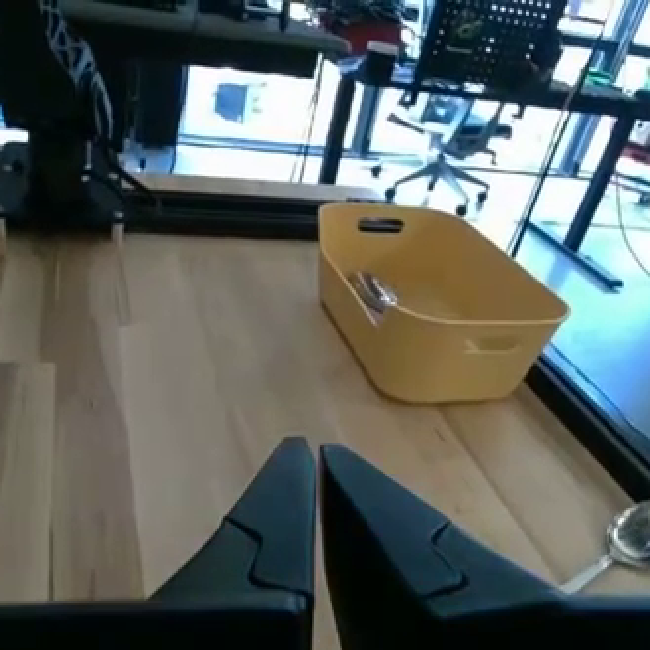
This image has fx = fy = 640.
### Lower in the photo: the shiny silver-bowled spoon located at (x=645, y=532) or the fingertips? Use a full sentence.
The shiny silver-bowled spoon located at (x=645, y=532) is lower in the photo.

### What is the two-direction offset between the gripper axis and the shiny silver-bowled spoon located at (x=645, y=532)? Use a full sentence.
To line the gripper up with the shiny silver-bowled spoon located at (x=645, y=532) in its own frame, it should move 8.3 in to the right and 6.8 in down.

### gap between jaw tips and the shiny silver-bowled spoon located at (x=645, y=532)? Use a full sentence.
The distance separating the shiny silver-bowled spoon located at (x=645, y=532) from the fingertips is 13.7 in.

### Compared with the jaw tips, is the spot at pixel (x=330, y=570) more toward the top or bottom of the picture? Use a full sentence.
The spot at pixel (x=330, y=570) is nearer the bottom of the picture than the jaw tips.

